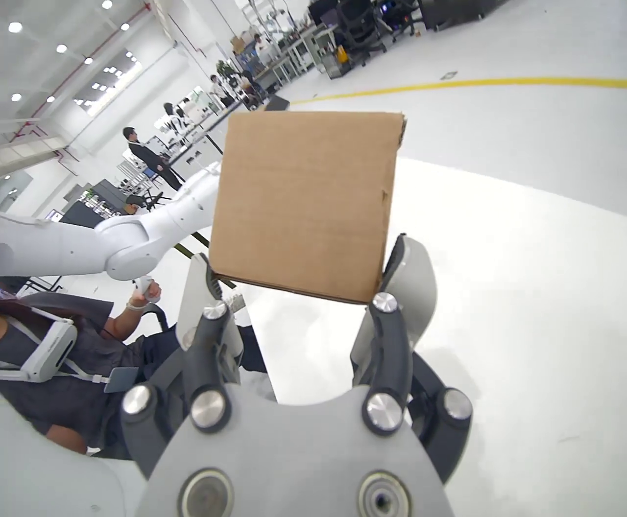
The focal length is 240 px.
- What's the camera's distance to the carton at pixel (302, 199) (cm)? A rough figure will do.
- 10 centimeters from the camera.
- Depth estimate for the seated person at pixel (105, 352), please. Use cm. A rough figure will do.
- 67 centimeters from the camera.
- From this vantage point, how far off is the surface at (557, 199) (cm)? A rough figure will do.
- The camera is 34 centimeters from the surface at (557, 199).
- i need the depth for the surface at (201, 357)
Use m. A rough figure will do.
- The depth is 0.07 meters.
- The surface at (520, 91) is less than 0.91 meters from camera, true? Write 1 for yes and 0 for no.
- 0
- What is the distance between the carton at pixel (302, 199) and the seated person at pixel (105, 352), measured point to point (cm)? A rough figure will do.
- 89 centimeters
